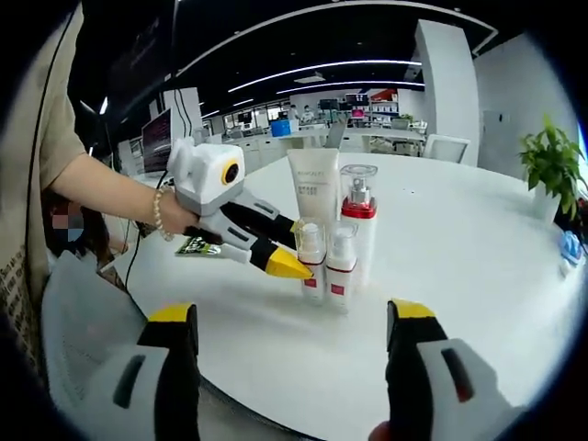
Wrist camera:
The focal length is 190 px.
In image coordinates where y increases downward, which object has the bigger y value: the white tube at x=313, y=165 or the small bottle at x=342, y=257?
Answer:
the small bottle
If this photo were rotated 180 degrees, which would then sit nearer the bottom edge, the white tube or the small bottle at x=342, y=257?
Answer:
the white tube
